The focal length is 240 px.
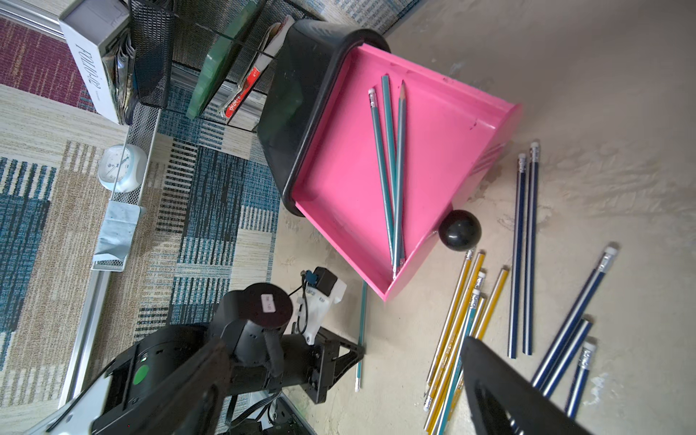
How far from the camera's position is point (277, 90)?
351 mm

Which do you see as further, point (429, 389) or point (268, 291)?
point (429, 389)

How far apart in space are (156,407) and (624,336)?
0.29 m

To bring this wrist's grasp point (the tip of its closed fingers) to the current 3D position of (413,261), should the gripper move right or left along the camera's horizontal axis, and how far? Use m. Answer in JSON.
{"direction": "right", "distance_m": 0.059}

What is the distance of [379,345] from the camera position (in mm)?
374

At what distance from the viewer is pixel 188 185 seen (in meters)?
0.71

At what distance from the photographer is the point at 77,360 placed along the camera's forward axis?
536mm

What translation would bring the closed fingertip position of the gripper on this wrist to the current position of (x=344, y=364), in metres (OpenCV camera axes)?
(0.000, 0.147, 0.251)

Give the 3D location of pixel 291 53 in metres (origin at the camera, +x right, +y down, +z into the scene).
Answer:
(-0.070, -0.202, 0.327)

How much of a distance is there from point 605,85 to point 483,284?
20.1 cm

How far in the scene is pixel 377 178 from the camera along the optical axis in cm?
26.2

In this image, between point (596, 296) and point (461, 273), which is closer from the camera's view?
point (596, 296)

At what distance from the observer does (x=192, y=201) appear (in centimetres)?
71.1

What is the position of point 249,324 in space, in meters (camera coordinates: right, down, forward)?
(-0.086, 0.093, 0.224)

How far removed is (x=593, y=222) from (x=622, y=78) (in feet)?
0.38

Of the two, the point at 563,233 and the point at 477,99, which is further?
the point at 563,233

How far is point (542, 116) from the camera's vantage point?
24.8cm

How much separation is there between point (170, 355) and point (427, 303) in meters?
0.29

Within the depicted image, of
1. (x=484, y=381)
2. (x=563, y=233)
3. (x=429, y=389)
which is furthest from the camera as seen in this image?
(x=429, y=389)

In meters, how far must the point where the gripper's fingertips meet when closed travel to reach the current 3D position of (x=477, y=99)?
0.18

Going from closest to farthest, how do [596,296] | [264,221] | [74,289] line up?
[596,296], [74,289], [264,221]

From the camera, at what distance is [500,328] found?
0.25 meters

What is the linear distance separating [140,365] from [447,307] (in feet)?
1.08

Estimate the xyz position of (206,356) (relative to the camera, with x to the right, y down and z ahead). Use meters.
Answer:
(-0.047, 0.045, 0.083)

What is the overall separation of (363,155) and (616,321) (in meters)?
0.25

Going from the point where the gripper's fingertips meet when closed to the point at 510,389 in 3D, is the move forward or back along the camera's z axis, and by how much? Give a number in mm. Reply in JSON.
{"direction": "back", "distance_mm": 26}

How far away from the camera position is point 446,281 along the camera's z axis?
11.97 inches
